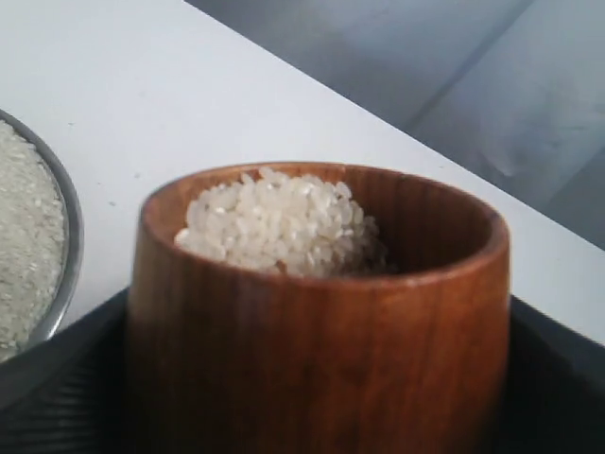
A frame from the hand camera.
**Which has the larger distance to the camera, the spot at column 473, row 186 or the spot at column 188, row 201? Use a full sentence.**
Seen from the camera, of the spot at column 473, row 186 and the spot at column 188, row 201 the further one is the spot at column 473, row 186.

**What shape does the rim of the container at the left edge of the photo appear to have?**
The visible part of the rim is curved, suggesting a round shape.

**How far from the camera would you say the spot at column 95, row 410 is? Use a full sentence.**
Measured from the camera, the spot at column 95, row 410 is 0.081 m away.

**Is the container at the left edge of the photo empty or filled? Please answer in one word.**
Filled

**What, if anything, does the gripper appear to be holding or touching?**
The gripper appears to be holding a reddish-brown wooden cup containing white grains.

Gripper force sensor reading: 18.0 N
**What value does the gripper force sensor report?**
The gripper force sensor reports 18.0 N.

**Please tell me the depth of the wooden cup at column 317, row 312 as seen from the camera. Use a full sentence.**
Looking through the camera, the wooden cup at column 317, row 312 is about 0.063 m away.

